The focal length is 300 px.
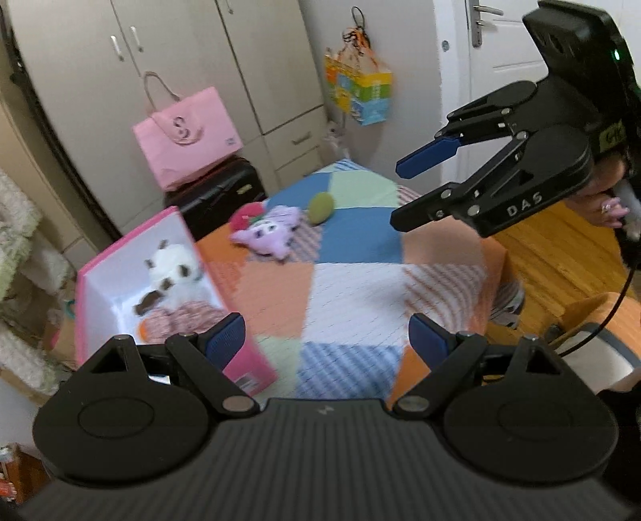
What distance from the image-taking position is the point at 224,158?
0.944m

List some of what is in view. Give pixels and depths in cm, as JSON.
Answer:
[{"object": "pink box", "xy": [248, 371], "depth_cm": 26.8}, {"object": "worktop", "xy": [361, 281], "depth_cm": 38.8}]

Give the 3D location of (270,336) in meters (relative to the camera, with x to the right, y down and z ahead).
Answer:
(-0.066, 0.110, 0.357)

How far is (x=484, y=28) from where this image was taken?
0.650 meters

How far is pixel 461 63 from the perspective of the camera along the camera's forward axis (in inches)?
27.59

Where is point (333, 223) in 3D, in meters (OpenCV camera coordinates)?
(0.015, -0.037, 0.474)

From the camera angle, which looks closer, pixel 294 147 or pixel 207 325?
pixel 207 325

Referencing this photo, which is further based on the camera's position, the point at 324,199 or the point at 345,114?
the point at 345,114

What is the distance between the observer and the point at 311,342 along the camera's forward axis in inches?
13.37

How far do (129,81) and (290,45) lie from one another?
25.33 inches

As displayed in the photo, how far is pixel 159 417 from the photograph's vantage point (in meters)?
0.051

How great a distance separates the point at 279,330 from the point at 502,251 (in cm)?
32.6

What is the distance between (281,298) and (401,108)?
80.6 cm

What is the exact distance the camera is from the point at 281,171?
1.315 m

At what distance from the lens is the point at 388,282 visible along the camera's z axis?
376 millimetres

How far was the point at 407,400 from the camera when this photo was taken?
0.061 m

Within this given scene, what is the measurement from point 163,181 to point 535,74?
153.2cm

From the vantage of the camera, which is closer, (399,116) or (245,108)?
(399,116)
